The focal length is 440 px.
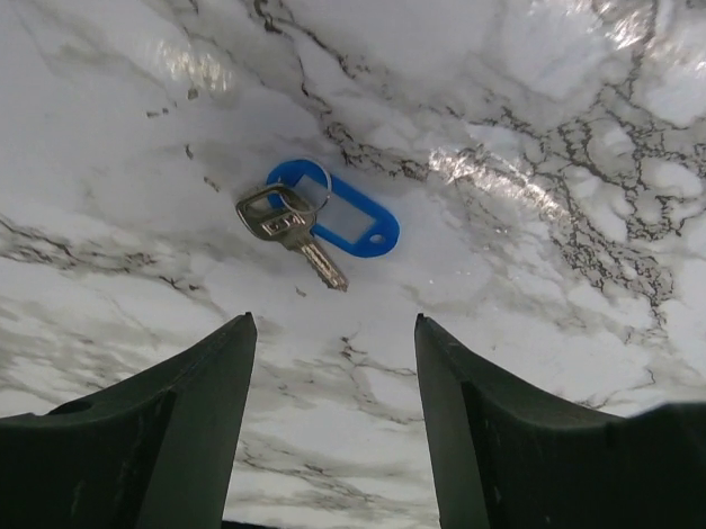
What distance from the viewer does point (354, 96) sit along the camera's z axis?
0.409 ft

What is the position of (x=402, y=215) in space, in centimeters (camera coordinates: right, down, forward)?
(1.7, -1.7, 15.1)

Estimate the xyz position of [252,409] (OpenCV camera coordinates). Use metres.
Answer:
(-0.051, 0.074, 0.224)

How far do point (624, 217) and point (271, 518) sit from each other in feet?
0.998

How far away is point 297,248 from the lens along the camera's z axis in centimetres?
15.7

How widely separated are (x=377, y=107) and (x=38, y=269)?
0.137 m

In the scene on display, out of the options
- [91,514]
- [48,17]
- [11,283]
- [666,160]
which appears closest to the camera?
[91,514]

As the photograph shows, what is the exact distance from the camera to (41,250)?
0.515 ft

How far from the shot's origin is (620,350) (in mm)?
201

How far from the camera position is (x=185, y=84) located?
12.2cm

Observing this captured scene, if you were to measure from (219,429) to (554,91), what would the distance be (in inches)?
5.07

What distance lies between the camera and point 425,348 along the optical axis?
0.131 m

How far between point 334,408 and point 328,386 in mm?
19

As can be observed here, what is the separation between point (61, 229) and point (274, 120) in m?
0.086

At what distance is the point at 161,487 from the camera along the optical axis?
7.7 cm

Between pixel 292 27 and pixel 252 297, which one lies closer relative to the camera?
pixel 292 27

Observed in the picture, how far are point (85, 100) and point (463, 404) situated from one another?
5.02 inches

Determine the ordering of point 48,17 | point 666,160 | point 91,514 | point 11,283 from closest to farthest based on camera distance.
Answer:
point 91,514 < point 48,17 < point 666,160 < point 11,283

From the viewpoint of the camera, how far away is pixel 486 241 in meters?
0.159

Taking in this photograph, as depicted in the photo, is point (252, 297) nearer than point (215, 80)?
No

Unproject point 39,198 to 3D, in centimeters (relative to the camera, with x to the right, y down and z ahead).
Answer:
(-10.3, -2.2, 14.3)

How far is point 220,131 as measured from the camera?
0.427ft

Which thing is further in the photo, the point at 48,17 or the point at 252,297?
the point at 252,297
